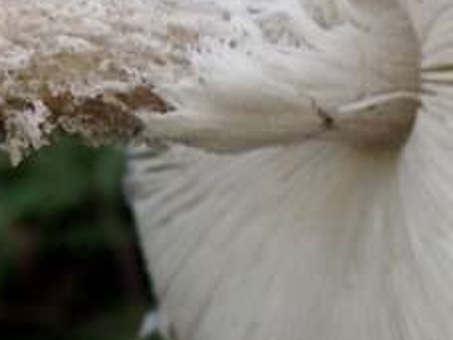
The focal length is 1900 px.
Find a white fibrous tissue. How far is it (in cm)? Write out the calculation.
Position in the image: (295, 62)
Edges: (146, 118), (410, 30)
Span in the image = √((410 − 146)² + (118 − 30)²) = 278 px
True span ≈ 2.5 cm
Depth = focal length × true span ÷ span in the image = 1900 × 2.5 ÷ 278 = 17.1 cm
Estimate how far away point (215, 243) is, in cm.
19.1
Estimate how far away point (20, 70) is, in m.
0.164
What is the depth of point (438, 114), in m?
0.166
